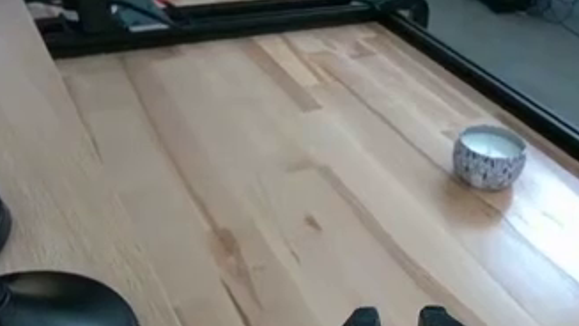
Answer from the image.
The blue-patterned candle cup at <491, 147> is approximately six centimetres in width.
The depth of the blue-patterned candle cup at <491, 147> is fifty centimetres.
